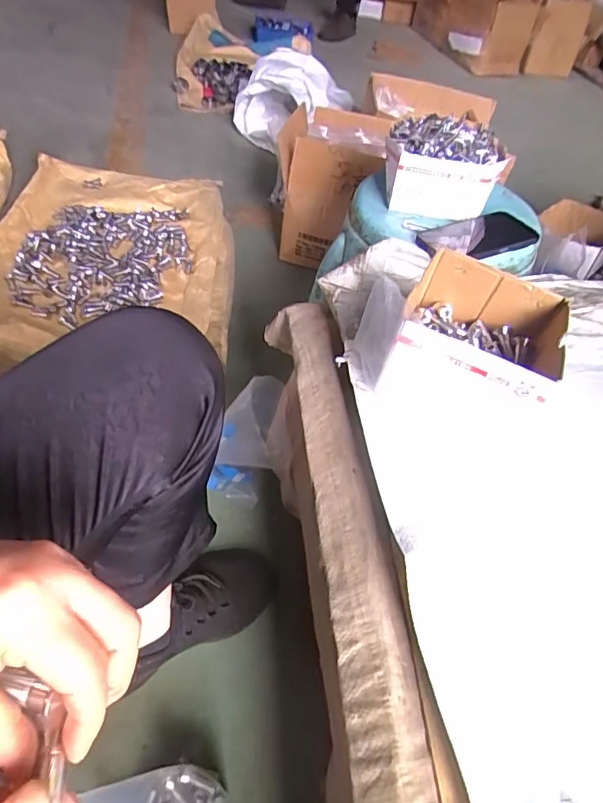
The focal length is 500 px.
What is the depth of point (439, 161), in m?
0.640
